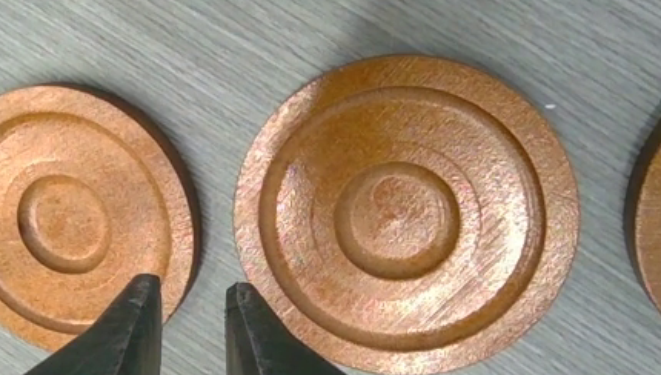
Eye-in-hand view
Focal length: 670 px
How far from the camera would you say the surface at 255,297 is? Reply in plain English.
From the viewpoint of this photo, the surface at 255,297 is 13 centimeters away.

How far from the camera would you say the surface at 657,23 is? Reply in plain English.
From the viewpoint of this photo, the surface at 657,23 is 21 centimeters away.

How far from the camera would you say the surface at 449,175 is? Reply in plain English.
From the viewpoint of this photo, the surface at 449,175 is 22 centimeters away.

How far from the camera would you say the surface at 231,14 is? Reply in plain English.
From the viewpoint of this photo, the surface at 231,14 is 23 centimeters away.

How far from the camera would you say the surface at 368,262 is? Reply in plain English.
From the viewpoint of this photo, the surface at 368,262 is 23 centimeters away.

How far from the camera would you say the surface at 644,289 is? Reply in plain English.
From the viewpoint of this photo, the surface at 644,289 is 23 centimeters away.

